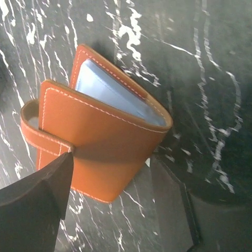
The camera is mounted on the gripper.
Input: Fingertips to the light blue card @ (111, 92): how far? Report lengths in millimeters. Roughly is fine.
Output: The fingertips are 43 mm from the light blue card @ (111, 92).
